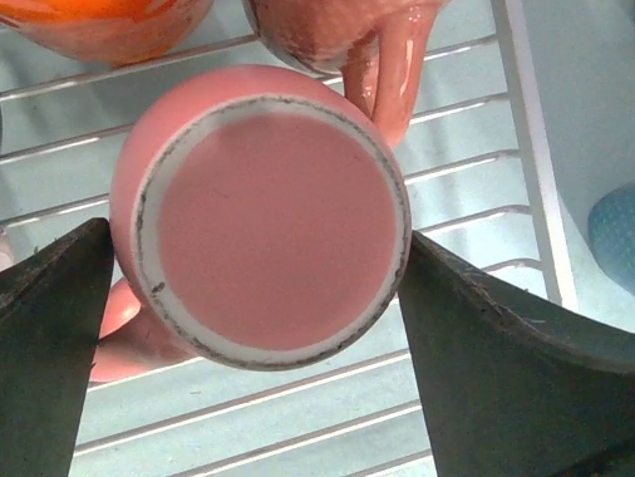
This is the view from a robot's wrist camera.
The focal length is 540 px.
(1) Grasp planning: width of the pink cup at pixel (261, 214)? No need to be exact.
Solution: I'd put it at 7 cm.
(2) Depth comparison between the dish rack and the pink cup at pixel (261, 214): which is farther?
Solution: Farther: the dish rack
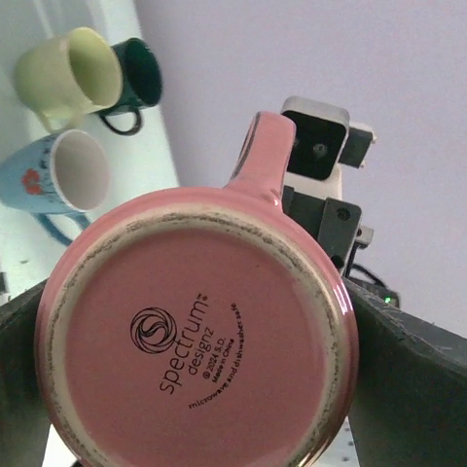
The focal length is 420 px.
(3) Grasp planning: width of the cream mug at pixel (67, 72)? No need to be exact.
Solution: I'd put it at 12 cm.
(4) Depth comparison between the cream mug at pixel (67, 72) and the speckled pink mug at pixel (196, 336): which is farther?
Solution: Farther: the cream mug
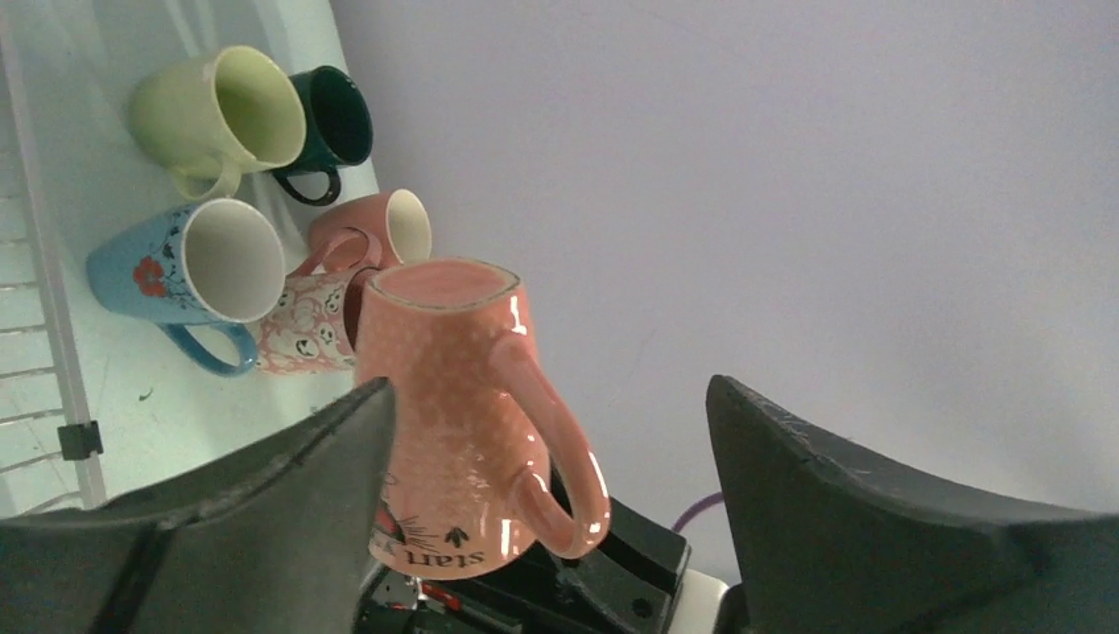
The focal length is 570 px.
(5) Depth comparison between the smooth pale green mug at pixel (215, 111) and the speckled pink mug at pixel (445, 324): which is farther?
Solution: Farther: the smooth pale green mug
